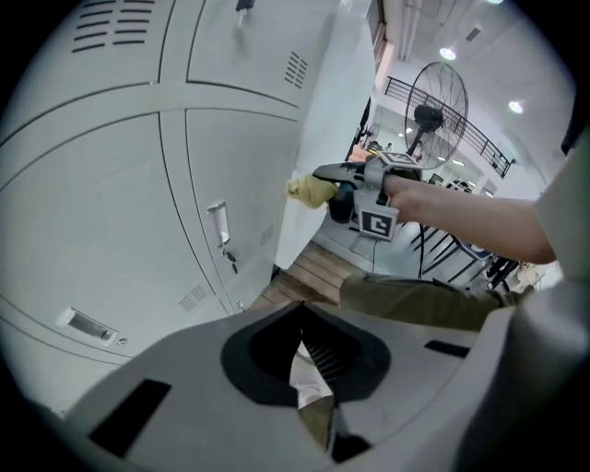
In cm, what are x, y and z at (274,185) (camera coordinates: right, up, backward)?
(-6.4, 13.2, -36.1)

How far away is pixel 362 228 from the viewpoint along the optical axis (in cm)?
20.7

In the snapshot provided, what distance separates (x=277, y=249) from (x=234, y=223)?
0.37 metres

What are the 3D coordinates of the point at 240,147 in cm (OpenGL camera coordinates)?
(-9.8, 14.8, -20.3)

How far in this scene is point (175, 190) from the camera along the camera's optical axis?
0.15 m

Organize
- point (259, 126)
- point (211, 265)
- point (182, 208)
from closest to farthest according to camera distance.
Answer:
point (182, 208), point (259, 126), point (211, 265)

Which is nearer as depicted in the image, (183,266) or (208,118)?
(208,118)

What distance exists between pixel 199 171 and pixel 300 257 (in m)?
0.82

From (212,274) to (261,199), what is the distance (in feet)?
0.73

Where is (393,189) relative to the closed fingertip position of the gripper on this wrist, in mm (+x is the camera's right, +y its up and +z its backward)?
(135, 121, -70)

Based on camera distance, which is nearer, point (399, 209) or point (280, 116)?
point (399, 209)

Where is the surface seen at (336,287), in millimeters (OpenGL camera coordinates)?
(239, -332, -829)

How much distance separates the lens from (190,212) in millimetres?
184

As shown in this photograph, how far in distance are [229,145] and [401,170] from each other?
10.93 inches

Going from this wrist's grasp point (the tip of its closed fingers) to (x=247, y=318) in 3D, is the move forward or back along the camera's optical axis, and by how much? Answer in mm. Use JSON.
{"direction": "back", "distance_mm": 34}

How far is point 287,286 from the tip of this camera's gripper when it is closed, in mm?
807

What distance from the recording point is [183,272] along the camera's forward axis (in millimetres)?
216

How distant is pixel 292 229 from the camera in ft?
1.78

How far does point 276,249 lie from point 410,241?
1531 millimetres

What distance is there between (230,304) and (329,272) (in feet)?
2.10

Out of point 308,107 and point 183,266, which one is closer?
point 183,266

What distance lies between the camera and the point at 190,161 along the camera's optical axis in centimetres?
14.5

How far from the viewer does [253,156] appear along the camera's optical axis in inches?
9.53

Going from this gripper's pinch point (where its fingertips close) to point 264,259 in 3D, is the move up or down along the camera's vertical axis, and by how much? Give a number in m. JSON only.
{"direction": "down", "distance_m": 0.051}

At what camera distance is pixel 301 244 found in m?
0.80

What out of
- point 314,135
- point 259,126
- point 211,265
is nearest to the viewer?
point 259,126

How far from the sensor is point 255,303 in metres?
0.74
